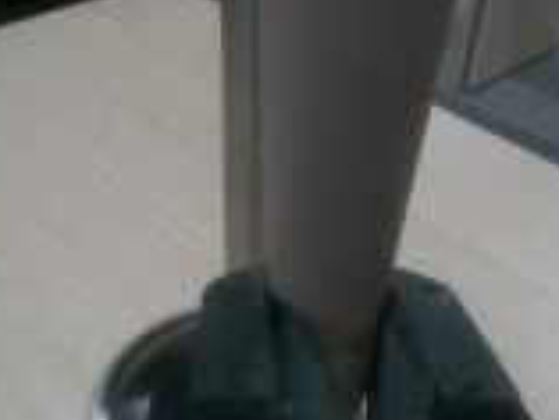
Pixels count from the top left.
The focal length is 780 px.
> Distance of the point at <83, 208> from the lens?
48.5 cm.
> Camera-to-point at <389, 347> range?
9.1 cm.
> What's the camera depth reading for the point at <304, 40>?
6.9 cm.
